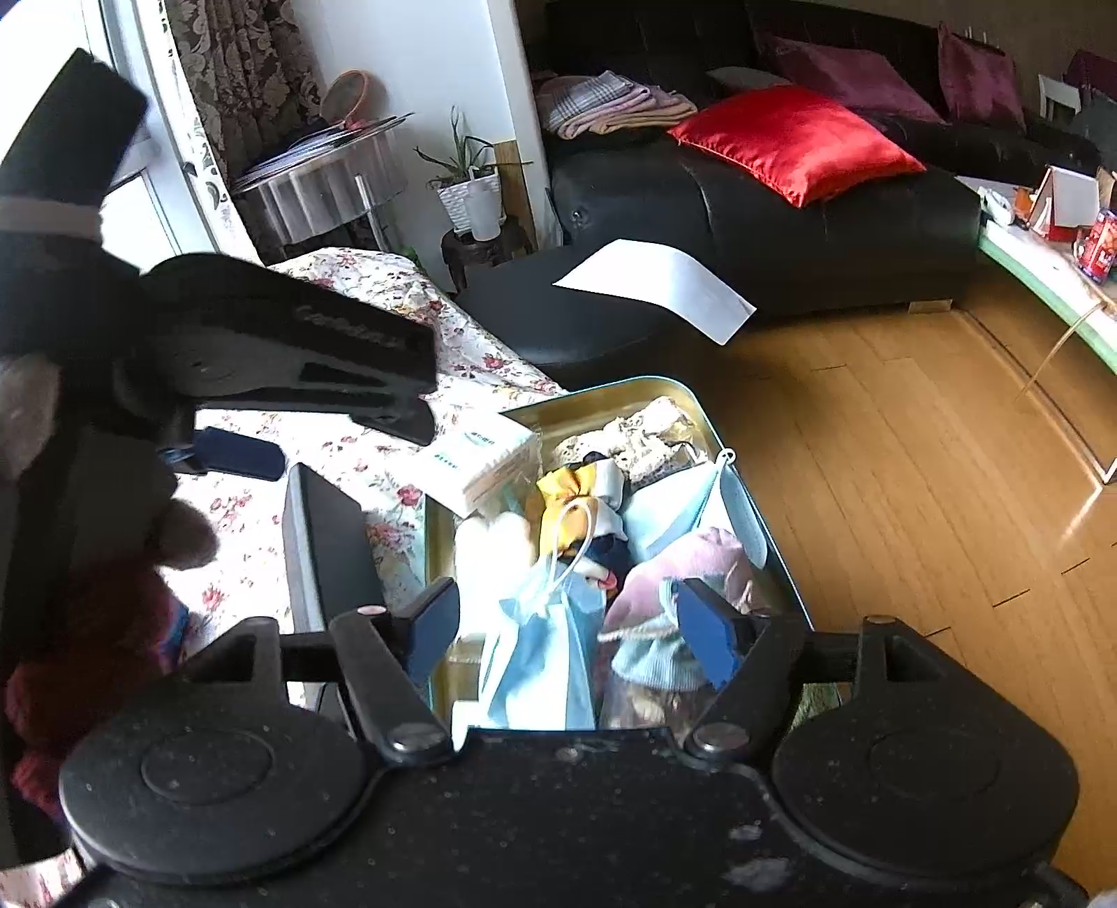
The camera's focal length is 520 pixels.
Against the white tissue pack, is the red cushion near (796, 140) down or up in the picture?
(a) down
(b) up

(b)

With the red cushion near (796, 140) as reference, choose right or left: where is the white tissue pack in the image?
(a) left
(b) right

(a)

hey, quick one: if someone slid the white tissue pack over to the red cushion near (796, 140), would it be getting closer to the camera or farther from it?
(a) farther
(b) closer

(a)

